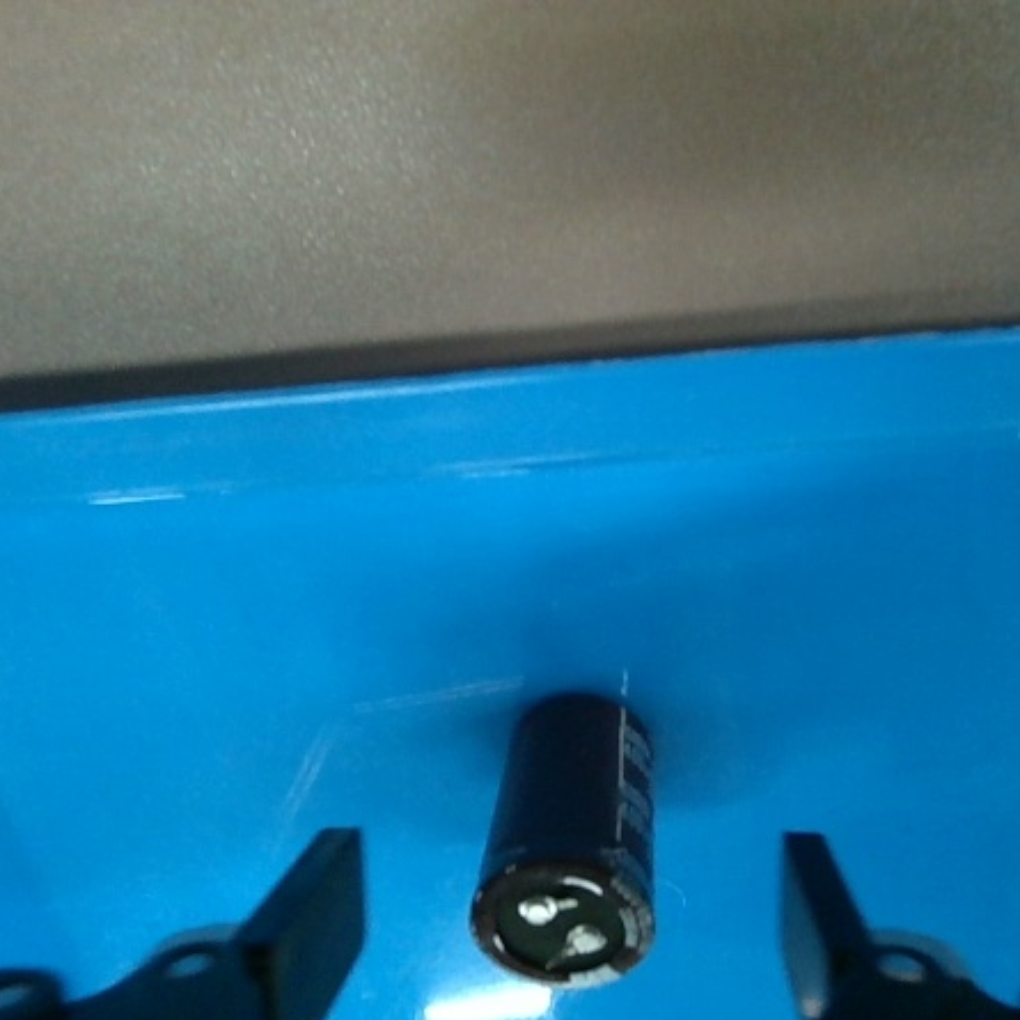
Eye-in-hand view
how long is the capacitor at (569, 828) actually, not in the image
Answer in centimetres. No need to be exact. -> 5 centimetres
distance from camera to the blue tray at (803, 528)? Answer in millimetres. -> 161 millimetres
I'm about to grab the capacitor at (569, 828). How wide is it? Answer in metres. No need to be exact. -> 0.03 metres
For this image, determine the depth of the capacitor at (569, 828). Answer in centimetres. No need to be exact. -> 15 centimetres
